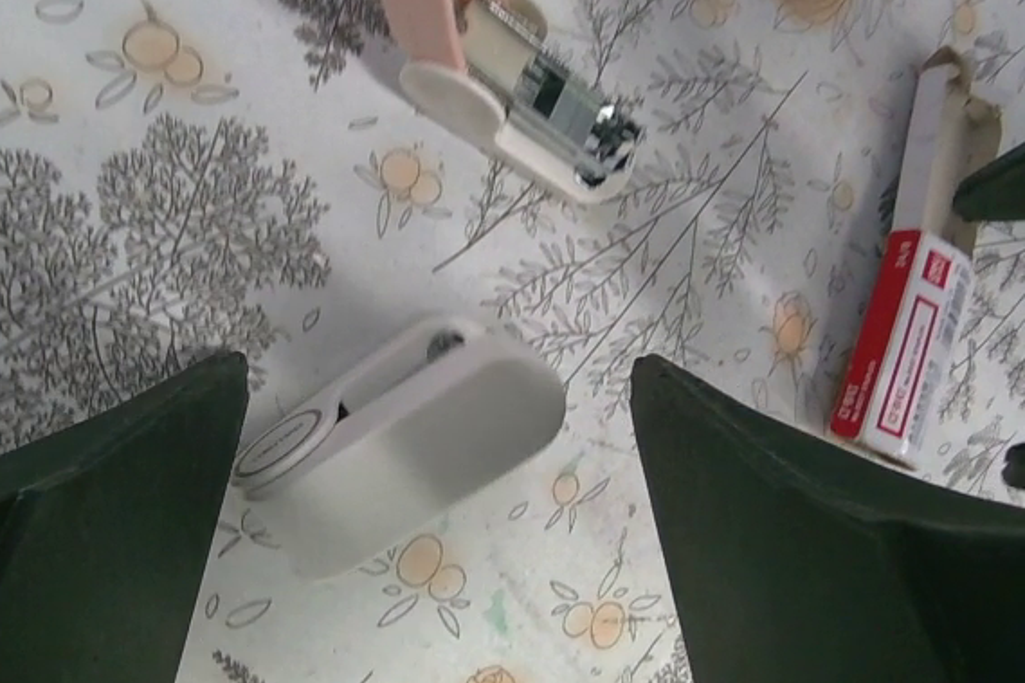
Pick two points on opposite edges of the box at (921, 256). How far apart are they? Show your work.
True size: about 2.9 cm
Edges: (887, 247), (972, 269)
Size in pixels = sqrt((972 - 887)^2 + (269 - 247)^2) = 88 px
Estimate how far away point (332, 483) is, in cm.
13.0
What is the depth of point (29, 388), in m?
0.139
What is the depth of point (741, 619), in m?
0.095
